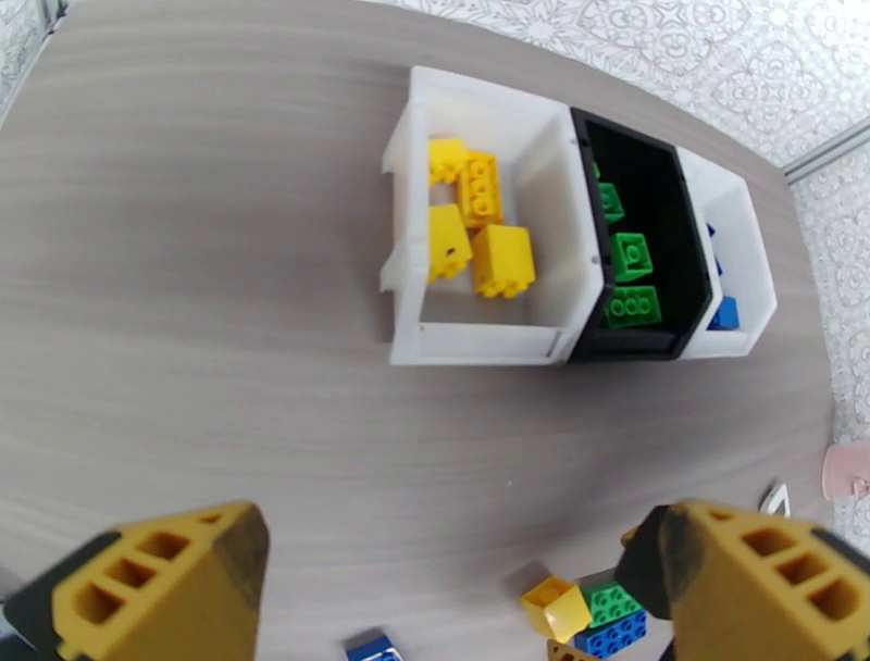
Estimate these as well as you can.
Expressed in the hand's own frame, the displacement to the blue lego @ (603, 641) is 11 centimetres right, 26 centimetres down and 6 centimetres forward.
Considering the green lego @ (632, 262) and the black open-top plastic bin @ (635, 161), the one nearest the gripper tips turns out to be the green lego.
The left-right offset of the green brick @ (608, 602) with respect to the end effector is 12 centimetres right.
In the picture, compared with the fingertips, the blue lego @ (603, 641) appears lower.
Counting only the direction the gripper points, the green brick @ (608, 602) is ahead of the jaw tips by 9 centimetres.
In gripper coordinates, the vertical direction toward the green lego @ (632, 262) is down.
